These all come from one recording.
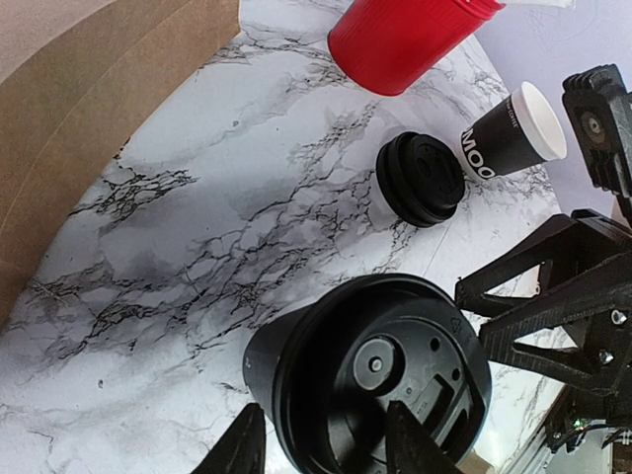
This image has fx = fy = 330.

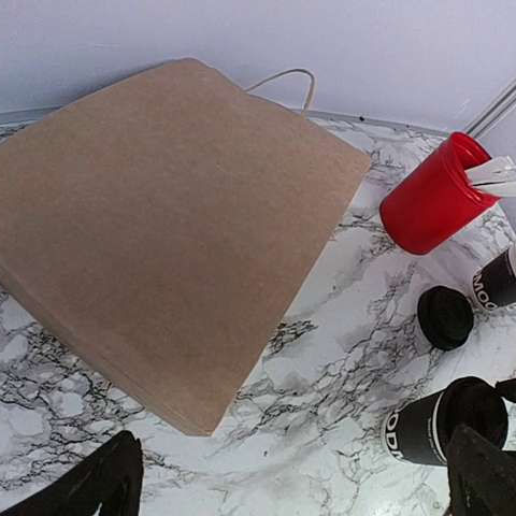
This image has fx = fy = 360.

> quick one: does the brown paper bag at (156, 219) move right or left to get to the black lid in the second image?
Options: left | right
right
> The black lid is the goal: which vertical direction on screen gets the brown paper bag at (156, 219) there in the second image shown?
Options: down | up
down
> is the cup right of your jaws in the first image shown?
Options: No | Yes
Yes
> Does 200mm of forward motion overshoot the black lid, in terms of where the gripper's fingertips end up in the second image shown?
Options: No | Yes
No
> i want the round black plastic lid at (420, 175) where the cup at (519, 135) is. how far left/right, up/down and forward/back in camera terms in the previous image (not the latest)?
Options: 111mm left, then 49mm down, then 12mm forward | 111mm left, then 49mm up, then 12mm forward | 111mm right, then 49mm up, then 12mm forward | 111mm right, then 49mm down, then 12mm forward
111mm right, then 49mm up, then 12mm forward
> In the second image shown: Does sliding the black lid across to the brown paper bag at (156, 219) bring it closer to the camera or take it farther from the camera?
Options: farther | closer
closer
